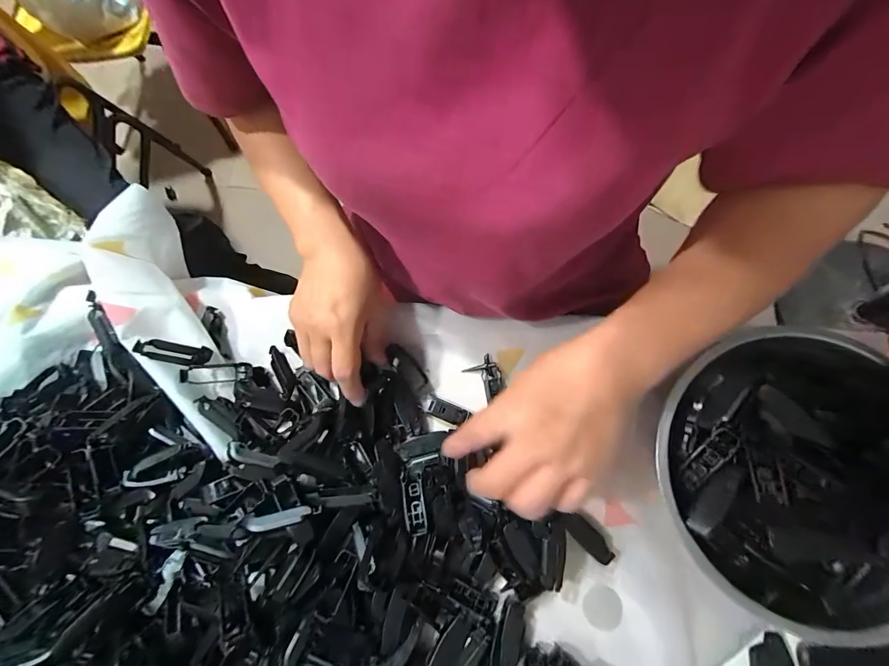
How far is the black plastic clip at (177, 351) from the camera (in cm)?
33.9
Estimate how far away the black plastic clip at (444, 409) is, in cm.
33.8
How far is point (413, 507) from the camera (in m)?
0.299
